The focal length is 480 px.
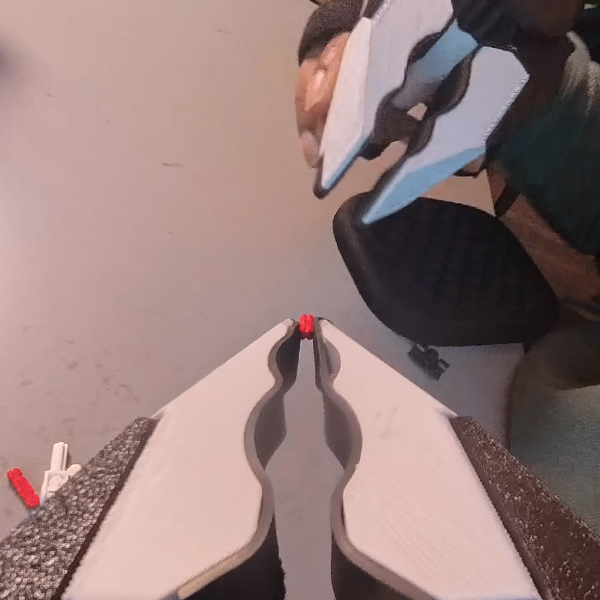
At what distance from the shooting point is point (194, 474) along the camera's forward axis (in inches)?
3.17

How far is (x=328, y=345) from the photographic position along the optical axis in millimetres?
122

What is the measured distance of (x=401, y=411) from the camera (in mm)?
96

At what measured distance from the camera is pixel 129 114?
12.86 inches

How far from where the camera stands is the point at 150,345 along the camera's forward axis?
0.224 m

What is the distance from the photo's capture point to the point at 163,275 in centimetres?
25.5

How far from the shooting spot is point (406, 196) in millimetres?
198

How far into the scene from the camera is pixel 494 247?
0.381 meters

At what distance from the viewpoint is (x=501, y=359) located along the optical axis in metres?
0.328
